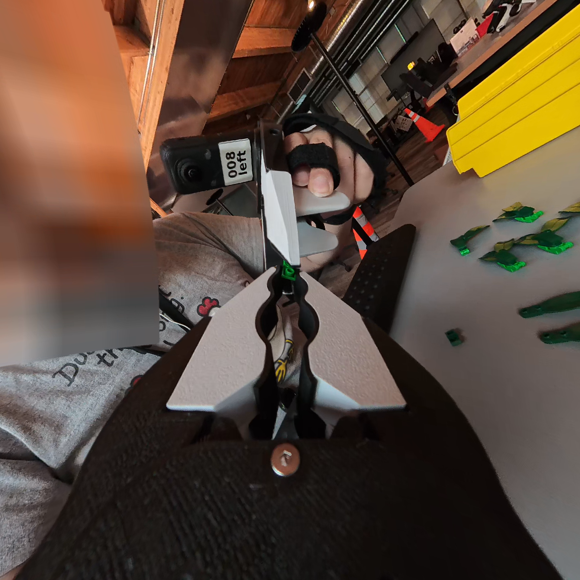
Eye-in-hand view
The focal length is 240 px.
How far away from the viewer does the spot at (x=431, y=11) sit? [centimeters]

472.5 centimeters

How far away from the viewer does the spot at (x=433, y=335) sit? [centimeters]

23.8 centimeters

How far away from the viewer does the spot at (x=575, y=109) sit? [centimeters]

31.0 centimeters

How far away from the viewer does the spot at (x=223, y=265) sit? [centimeters]

39.8 centimeters

How far away from the viewer does the spot at (x=544, y=273) sit? [centimeters]

20.5 centimeters

How far away from the viewer does the spot at (x=65, y=442) sit? [centimeters]

23.5 centimeters

Quick sanity check: the spot at (x=550, y=339) more than 25 centimeters out from the camera? (Y/N)

N

Report the point-to-point distance between the spot at (x=223, y=265) and the spot at (x=433, y=335). [centimeters]

30.7 centimeters

